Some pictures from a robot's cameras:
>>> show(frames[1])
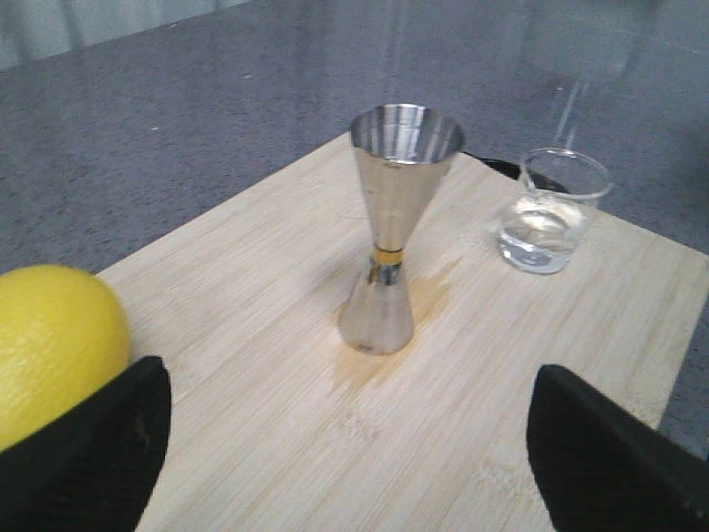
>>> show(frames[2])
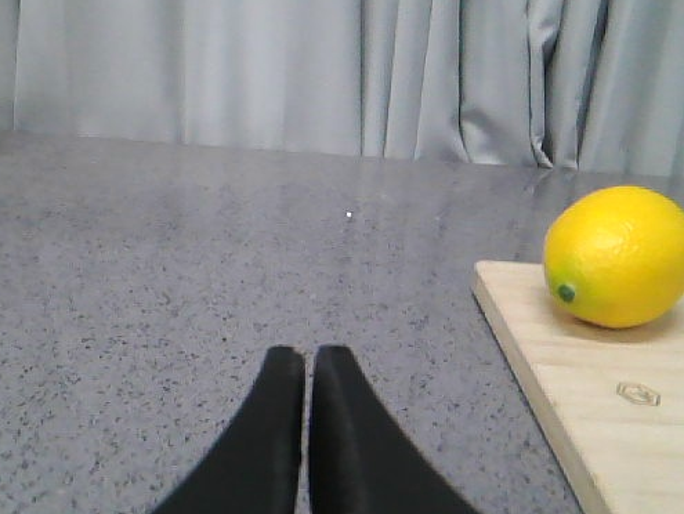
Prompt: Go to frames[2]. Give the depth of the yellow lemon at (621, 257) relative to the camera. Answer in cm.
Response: 32.5 centimeters

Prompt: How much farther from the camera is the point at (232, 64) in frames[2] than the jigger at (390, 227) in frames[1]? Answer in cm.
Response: 46.8 centimeters

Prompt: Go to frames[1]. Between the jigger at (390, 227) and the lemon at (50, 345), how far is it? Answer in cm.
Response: 13.6 centimeters

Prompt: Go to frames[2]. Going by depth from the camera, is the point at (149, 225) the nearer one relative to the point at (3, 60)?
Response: Yep

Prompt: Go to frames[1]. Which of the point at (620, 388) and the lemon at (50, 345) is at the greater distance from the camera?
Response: The point at (620, 388)

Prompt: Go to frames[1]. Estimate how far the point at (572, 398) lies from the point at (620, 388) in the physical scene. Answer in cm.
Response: 20.6 centimeters

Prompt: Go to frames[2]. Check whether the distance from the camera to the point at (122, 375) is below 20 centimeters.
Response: Nope

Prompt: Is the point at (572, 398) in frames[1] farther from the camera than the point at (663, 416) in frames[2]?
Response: Nope

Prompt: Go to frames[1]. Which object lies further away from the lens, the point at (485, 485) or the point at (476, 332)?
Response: The point at (476, 332)

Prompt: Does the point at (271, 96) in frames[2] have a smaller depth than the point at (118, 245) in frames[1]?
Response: Nope

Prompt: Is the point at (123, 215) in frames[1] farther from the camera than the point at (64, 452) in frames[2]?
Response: Yep

